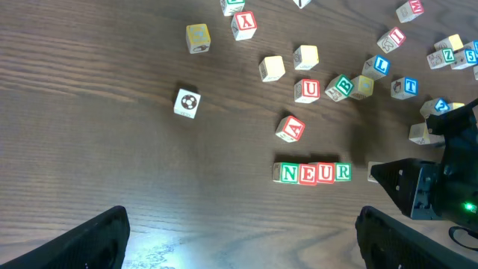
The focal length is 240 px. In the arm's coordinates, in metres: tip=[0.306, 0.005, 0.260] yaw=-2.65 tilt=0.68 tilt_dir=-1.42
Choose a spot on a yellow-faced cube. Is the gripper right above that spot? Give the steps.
Yellow-faced cube: at (198, 37)
Going straight down, the gripper lands at: (192, 190)
Gap right in the image ≈ -0.003 m
Gap up in the image ≈ 0.219 m
Image right, in the arm's axes = (cos(yaw), sin(yaw)) = (cos(-2.65), sin(-2.65)) = (-0.882, -0.472)
Image up, in the arm's axes = (-sin(yaw), cos(yaw)) = (0.472, -0.882)
Move = gap right · image right + gap up · image up = -0.003 · (-0.882, -0.472) + 0.219 · (0.472, -0.882) = (0.106, -0.192) m
Target = tip + move = (0.306, 0.005) + (0.106, -0.192) = (0.412, -0.187) m
Distance to move = √(0.106² + (-0.192)²) = 0.219 m
Lined up (within 0.02 m)? 0.219 ≥ 0.02, so no
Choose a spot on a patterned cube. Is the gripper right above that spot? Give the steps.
Patterned cube: at (308, 86)
Going straight down, the gripper lands at: (192, 190)
Gap right in the image ≈ 0.174 m
Gap up in the image ≈ 0.163 m
Image right, in the arm's axes = (cos(yaw), sin(yaw)) = (cos(-2.65), sin(-2.65)) = (-0.882, -0.472)
Image up, in the arm's axes = (-sin(yaw), cos(yaw)) = (0.472, -0.882)
Move = gap right · image right + gap up · image up = 0.174 · (-0.882, -0.472) + 0.163 · (0.472, -0.882) = (-0.077, -0.226) m
Target = tip + move = (0.306, 0.005) + (-0.077, -0.226) = (0.229, -0.221) m
Distance to move = √((-0.077)² + (-0.226)²) = 0.239 m
Lined up (within 0.02 m)? 0.239 ≥ 0.02, so no
